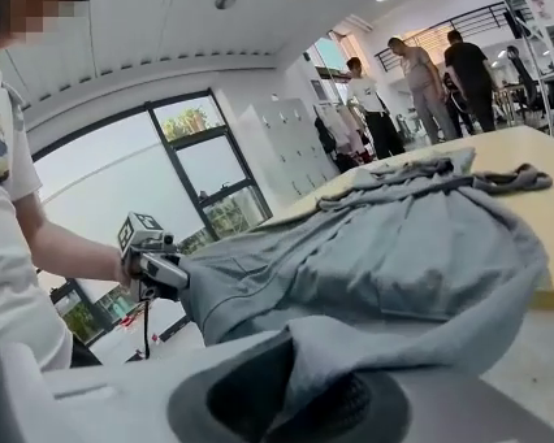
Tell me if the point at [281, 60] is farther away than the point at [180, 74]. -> Yes.
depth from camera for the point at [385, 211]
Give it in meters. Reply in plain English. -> I'd say 0.33 metres.
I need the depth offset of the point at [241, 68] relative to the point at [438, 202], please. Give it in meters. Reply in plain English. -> by 2.34 metres
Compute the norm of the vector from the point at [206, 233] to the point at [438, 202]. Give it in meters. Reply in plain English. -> Looks like 2.54 metres.
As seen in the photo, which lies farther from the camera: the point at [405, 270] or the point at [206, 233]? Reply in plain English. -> The point at [206, 233] is more distant.
